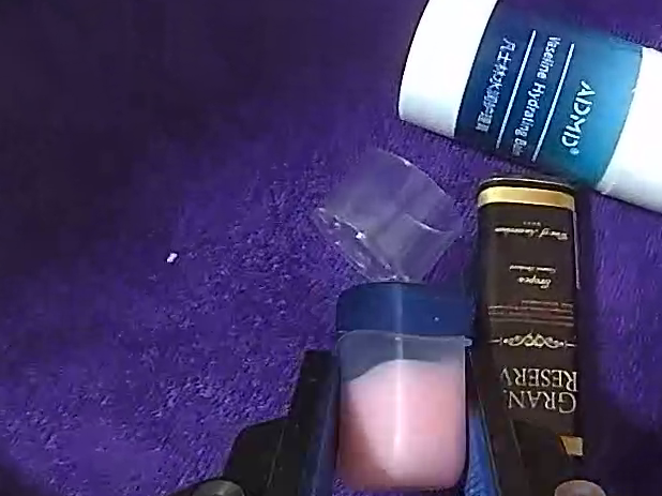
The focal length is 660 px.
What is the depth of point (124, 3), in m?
0.183
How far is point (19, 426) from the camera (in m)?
0.128
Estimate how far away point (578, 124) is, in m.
0.134
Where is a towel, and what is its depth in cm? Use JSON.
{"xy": [61, 266], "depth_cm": 14.6}
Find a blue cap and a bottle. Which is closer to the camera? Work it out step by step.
Blue cap: pixel (412, 309), depth ~ 10.9 cm
Bottle: pixel (602, 110), depth ~ 13.2 cm
Compare the depths: 10.9 < 13.2
Answer: blue cap
